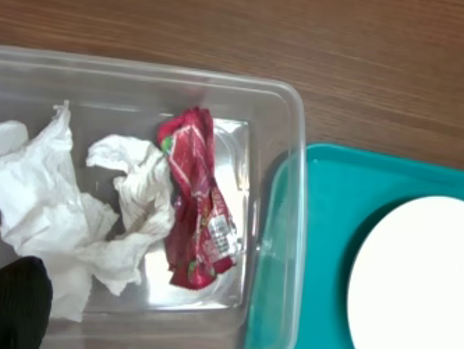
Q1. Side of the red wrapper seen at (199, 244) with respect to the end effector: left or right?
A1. left

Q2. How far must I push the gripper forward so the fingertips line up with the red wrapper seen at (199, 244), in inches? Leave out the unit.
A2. 7.7

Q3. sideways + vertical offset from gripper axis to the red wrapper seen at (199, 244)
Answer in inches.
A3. 2.0 to the left / 6.3 down

